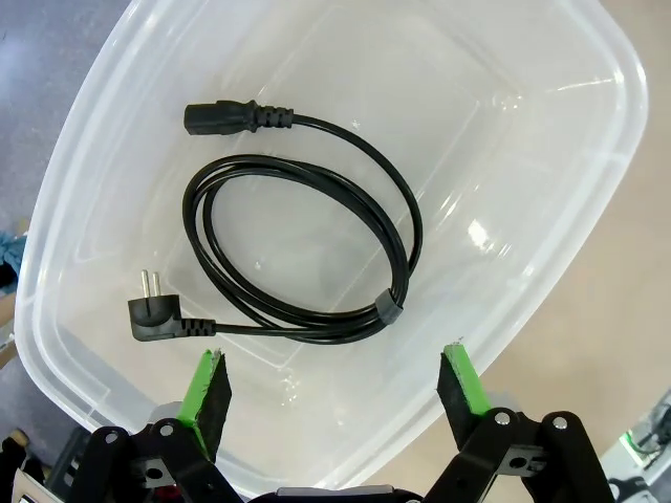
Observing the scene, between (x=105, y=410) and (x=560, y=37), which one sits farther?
(x=105, y=410)

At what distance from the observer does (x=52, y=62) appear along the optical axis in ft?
3.25

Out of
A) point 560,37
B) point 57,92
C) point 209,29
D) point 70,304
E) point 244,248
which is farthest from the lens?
point 57,92

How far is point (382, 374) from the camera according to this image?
220 mm

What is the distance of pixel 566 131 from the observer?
0.549 feet

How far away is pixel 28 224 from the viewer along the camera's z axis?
3.865 ft

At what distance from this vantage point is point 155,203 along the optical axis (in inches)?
8.96

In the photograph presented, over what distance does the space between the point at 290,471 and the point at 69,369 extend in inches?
6.01

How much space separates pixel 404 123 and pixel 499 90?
0.07m

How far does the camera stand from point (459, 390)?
4.45 inches

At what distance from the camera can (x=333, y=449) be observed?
0.689ft

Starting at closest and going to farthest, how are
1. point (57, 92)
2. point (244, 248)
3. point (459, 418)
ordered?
point (459, 418) < point (244, 248) < point (57, 92)

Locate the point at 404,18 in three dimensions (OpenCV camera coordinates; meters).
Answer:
(0.043, -0.149, 0.201)

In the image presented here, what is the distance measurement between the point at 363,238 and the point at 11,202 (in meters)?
1.64

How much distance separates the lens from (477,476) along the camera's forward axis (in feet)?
0.24

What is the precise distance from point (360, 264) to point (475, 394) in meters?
0.15

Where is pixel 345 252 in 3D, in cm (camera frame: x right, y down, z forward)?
(0.7, -0.4, 24.9)

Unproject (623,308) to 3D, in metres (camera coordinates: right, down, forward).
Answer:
(0.265, 0.047, 0.275)

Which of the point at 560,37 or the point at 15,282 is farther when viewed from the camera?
the point at 15,282

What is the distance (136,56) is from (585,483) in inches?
8.26

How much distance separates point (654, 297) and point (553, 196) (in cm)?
24.2

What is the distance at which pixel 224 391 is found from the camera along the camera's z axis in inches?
5.05

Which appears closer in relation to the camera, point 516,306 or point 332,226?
point 516,306
